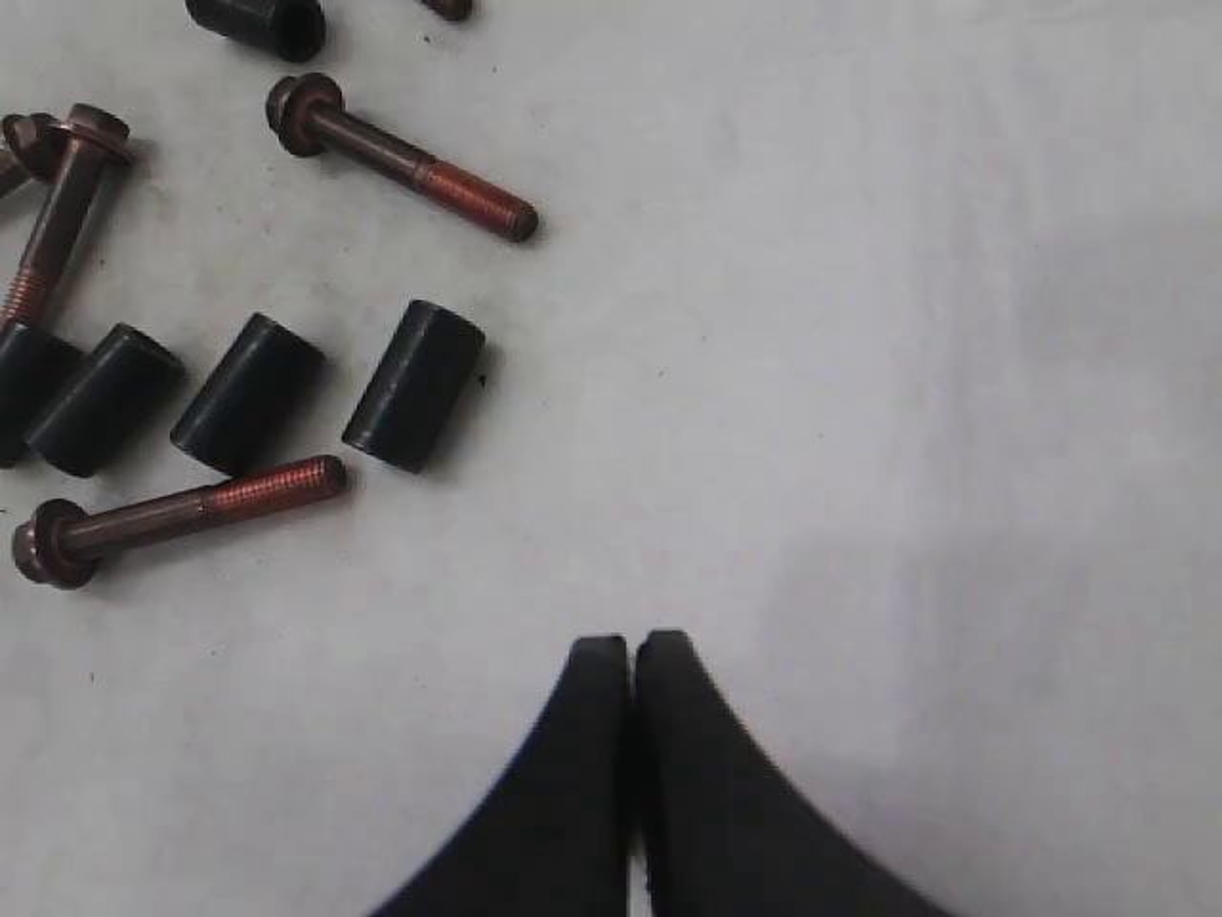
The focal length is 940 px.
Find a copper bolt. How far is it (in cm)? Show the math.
Position in the image: (96, 134)
Endpoints: (43, 315), (100, 109)
Size in pixels = sqrt((100 - 43)^2 + (315 - 109)^2) = 214 px
Actual size: about 5.4 cm
Depth = focal length * actual size / size in pixels = 940 * 5.4 / 214 = 23.7 cm
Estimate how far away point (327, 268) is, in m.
0.219
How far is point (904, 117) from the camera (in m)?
0.189
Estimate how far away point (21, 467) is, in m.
0.228
